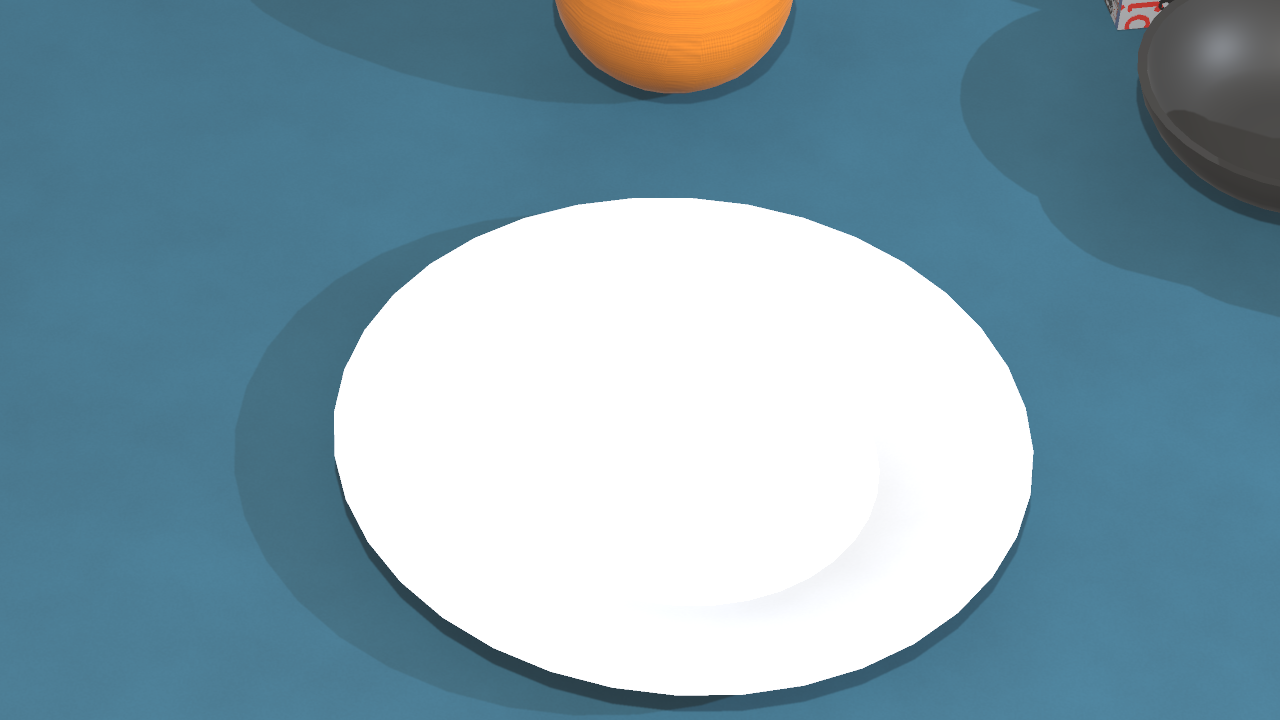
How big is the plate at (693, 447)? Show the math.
Real size ≈ 19.7 cm
Opposite edges: (334, 447), (1032, 447)
Size in pixels = 1032 - 334 = 698 px
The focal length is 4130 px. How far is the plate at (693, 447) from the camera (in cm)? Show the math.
Depth = focal length * real size / size in pixels = 4130 * 19.7 / 698 = 116.6 cm
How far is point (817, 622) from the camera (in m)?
1.123
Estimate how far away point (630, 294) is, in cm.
121.7
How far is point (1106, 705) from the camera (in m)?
1.121
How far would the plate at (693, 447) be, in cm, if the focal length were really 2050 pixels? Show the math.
Depth = focal length * real size / size in pixels = 2050 * 19.7 / 698 = 57.9 cm
